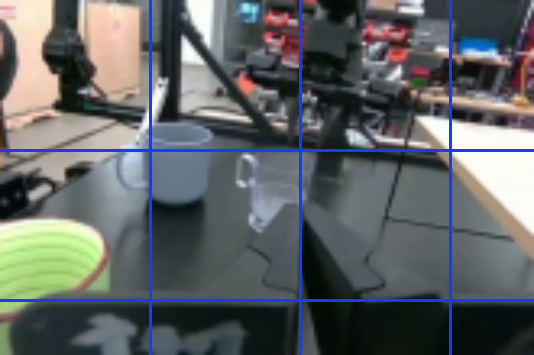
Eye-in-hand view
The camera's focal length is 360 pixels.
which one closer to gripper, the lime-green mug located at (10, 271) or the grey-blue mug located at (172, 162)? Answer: lime-green mug
